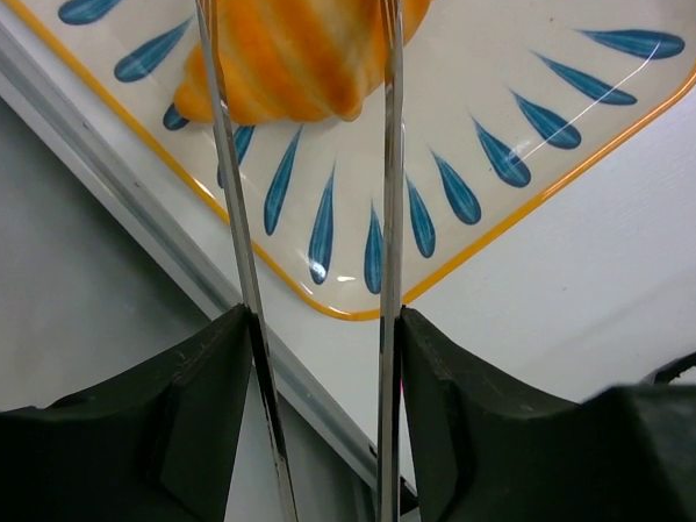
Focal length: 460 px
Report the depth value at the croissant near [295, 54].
18 cm
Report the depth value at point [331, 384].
31 cm
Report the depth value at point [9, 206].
24 cm
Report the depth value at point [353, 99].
20 cm
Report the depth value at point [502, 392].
8 cm
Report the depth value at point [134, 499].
7 cm
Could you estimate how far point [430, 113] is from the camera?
24 cm
